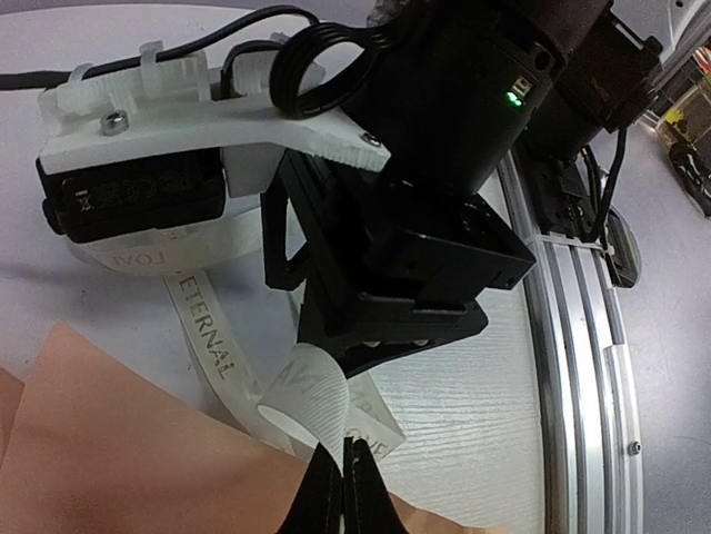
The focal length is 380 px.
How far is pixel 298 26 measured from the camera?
13.26 inches

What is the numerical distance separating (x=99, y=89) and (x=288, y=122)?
0.05 metres

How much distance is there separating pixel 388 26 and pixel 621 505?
324 mm

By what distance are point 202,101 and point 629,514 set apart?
0.35m

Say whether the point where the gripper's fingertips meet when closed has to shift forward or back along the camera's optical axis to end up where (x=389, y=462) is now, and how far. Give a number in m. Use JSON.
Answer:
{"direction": "forward", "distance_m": 0.092}

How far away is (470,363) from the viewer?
22.4cm

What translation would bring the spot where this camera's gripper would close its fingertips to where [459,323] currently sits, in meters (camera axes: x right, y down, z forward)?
(0.036, -0.032, 0.023)

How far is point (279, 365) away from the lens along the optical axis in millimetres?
196

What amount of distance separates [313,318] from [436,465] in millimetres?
141

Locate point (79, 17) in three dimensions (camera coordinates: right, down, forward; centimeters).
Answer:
(-29.1, -26.5, 28.2)

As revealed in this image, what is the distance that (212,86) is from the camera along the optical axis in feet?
0.27

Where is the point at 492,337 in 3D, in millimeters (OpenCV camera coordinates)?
(97, 51, 235)

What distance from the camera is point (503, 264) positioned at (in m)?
0.10

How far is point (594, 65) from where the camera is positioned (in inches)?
8.18

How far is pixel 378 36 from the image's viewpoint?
89mm

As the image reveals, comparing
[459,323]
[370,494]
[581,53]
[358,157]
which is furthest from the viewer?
[581,53]

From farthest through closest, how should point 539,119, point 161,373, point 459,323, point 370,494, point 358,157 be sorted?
point 539,119 → point 161,373 → point 459,323 → point 358,157 → point 370,494

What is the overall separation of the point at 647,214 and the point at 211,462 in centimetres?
47.1

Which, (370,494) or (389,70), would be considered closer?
(370,494)

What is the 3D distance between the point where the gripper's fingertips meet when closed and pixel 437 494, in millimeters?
131

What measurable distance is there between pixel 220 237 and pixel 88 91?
144 millimetres

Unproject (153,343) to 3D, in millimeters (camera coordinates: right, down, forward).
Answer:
(-104, 45, 183)

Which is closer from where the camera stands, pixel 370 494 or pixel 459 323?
pixel 370 494

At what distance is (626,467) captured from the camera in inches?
7.73

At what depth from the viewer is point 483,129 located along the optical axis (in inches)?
3.70

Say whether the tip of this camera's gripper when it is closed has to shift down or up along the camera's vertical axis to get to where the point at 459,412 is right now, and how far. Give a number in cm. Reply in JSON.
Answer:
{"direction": "down", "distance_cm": 3.9}

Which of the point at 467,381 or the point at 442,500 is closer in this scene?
the point at 442,500
